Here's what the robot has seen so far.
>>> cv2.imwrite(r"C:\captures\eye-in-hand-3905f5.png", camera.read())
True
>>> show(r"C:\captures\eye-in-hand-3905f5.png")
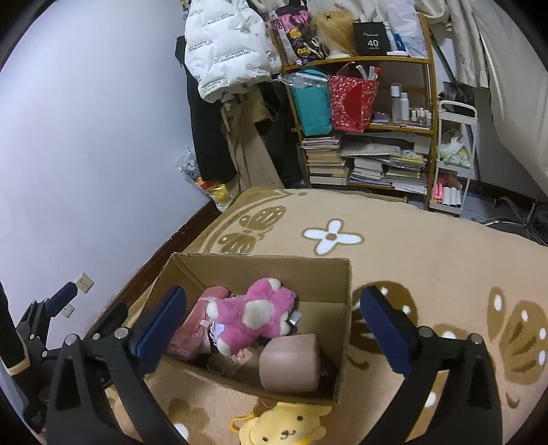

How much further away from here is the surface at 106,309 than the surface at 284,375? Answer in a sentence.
Seen from the camera, the surface at 106,309 lies further off than the surface at 284,375 by about 70.7 centimetres.
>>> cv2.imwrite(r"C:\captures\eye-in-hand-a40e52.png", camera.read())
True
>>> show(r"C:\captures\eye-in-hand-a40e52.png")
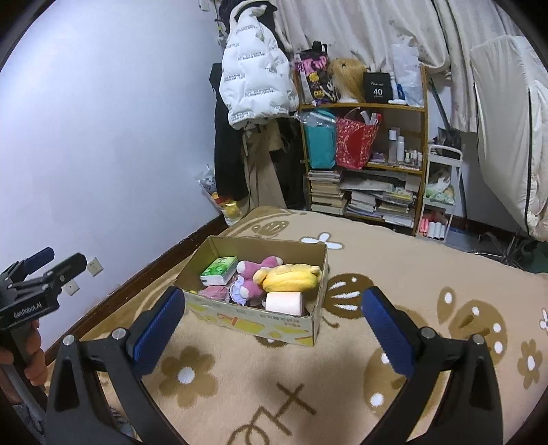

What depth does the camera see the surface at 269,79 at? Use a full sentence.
The distance between the camera and the surface at 269,79 comes out to 79.2 centimetres.
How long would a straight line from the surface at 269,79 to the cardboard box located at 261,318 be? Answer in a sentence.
In the real scene, the surface at 269,79 and the cardboard box located at 261,318 are separated by 95.0 centimetres, point to point.
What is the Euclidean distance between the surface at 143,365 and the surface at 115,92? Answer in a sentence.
The distance from the surface at 143,365 to the surface at 115,92 is 130.8 centimetres.
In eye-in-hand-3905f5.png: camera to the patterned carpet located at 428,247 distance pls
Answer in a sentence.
The distance between the camera and the patterned carpet located at 428,247 comes out to 30.3 centimetres.
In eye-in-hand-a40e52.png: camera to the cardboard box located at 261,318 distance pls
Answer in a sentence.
The range from the camera to the cardboard box located at 261,318 is 28.5 centimetres.
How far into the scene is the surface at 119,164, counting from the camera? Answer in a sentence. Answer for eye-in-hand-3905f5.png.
The surface at 119,164 has a depth from the camera of 83.3 centimetres.
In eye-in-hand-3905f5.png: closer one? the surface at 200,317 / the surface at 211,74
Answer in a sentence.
For the surface at 200,317 versus the surface at 211,74, closer to the camera is the surface at 200,317.
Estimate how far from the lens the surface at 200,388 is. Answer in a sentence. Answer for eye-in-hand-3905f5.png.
The surface at 200,388 has a depth from the camera of 22.8 centimetres.
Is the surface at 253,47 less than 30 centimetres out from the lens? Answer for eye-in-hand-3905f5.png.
No
